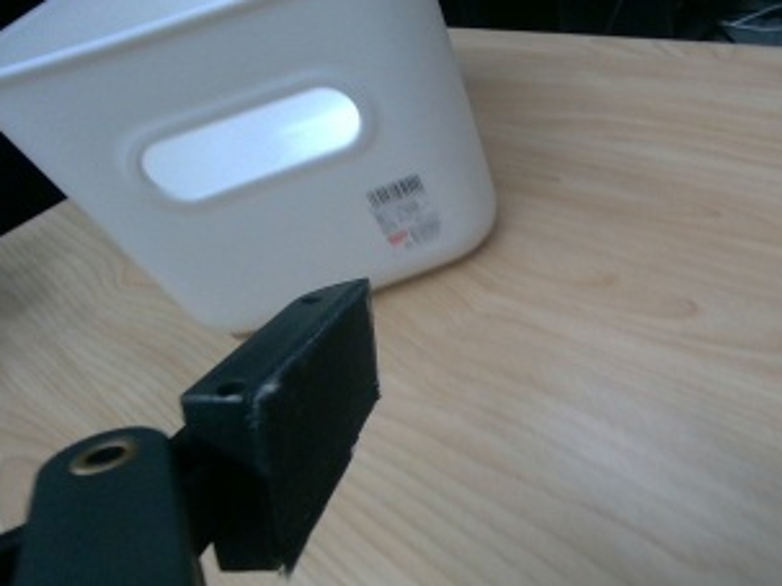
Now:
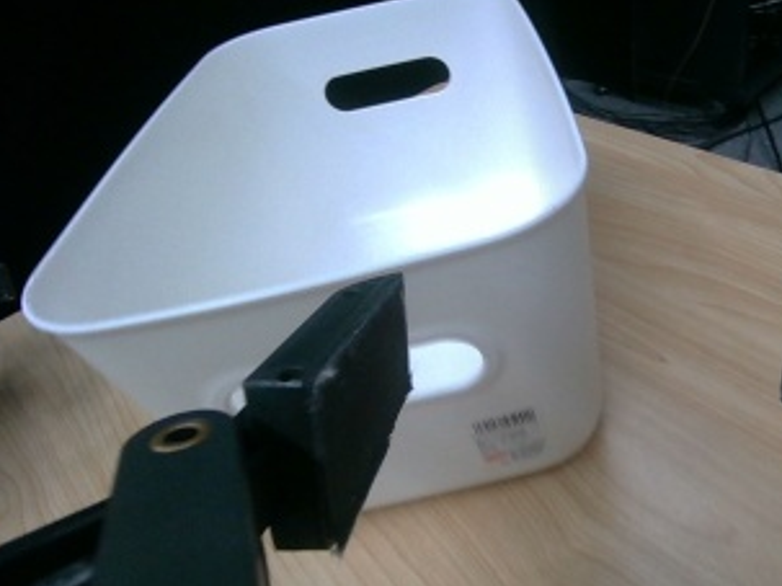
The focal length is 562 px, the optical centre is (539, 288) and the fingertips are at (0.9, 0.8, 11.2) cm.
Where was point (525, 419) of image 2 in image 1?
[413, 188]
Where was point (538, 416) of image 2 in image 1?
[425, 186]
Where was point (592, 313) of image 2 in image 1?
[456, 78]
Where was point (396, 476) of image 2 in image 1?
[311, 263]
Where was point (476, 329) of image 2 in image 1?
[343, 74]
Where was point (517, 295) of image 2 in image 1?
[372, 37]
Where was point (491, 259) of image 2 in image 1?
out of view
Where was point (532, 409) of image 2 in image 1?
[418, 175]
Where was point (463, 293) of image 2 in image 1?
[322, 32]
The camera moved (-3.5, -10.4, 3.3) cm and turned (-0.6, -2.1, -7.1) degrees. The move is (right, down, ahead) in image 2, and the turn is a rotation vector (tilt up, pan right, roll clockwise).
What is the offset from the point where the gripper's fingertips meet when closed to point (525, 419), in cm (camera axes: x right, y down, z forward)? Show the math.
Match in image 1: (413, 188)
Lens distortion: small
With the camera's turn undone = (413, 188) rotated by (0.6, 2.1, 7.1) degrees = (448, 169)
Disparity in y = 169 - 419 = -250 px
Pixels from centre = 169 - 288 = -119 px
Depth = (focal length * move down - pixels from centre * move ahead) / disparity = (562 * (-10.4) - (-119) * 3.3) / (-250) = (-5844.8 - (-392.7)) / (-250) = -5452.1 / (-250) = 21.8 cm
Right of the camera = (x - centre x) * depth / focal length = (525 - 539) * 21.8 / 562 = -0.5 cm
Down from the camera = (y - centre y) * depth / focal length = (419 - 288) * 21.8 / 562 = 5.1 cm
From the fingertips = (right, down, depth) - fingertips = (-0.5, 5.1, 21.8) - (0.9, 0.8, 11.2) = (-1.4, 4.3, 10.6) cm
If I closed now, would that point be between the fingertips? no
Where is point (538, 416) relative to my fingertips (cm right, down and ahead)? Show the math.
Match in image 1: (425, 186)
Lens distortion: small
With the camera's turn undone = (425, 186) rotated by (0.6, 2.1, 7.1) degrees = (460, 169)
Disparity in y = 169 - 416 = -247 px
Pixels from centre = 169 - 288 = -119 px
Depth = (focal length * move down - pixels from centre * move ahead) / disparity = (562 * (-10.4) - (-119) * 3.3) / (-247) = (-5844.8 - (-392.7)) / (-247) = -5452.1 / (-247) = 22.1 cm
Right of the camera = (x - centre x) * depth / focal length = (538 - 539) * 22.1 / 562 = 0.0 cm
Down from the camera = (y - centre y) * depth / focal length = (416 - 288) * 22.1 / 562 = 5.0 cm
From the fingertips = (right, down, depth) - fingertips = (0.0, 5.0, 22.1) - (0.9, 0.8, 11.2) = (-0.9, 4.2, 10.9) cm
If I closed now, would that point be between the fingertips? no
